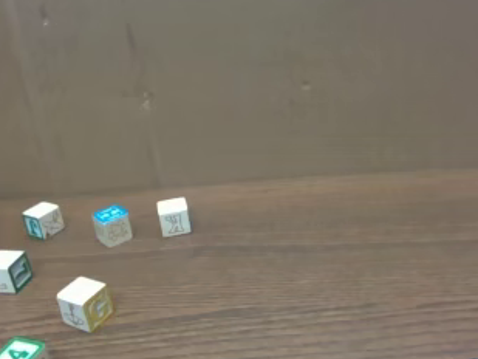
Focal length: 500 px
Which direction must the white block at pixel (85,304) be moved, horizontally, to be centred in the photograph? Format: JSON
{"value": "right"}
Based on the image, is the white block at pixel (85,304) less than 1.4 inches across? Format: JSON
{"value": false}
